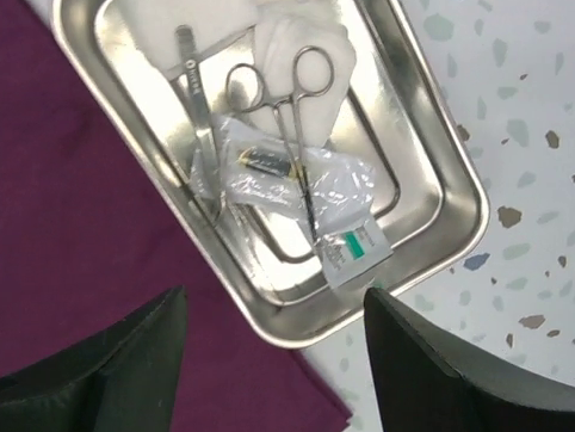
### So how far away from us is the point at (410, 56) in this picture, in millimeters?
around 260 mm

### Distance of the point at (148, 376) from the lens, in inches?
around 4.1 in

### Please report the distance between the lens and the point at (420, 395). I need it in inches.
around 3.6 in

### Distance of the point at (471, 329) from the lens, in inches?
around 13.8 in

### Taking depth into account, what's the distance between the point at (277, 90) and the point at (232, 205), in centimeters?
around 7.7 cm

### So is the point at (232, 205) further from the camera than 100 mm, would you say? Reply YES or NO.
YES

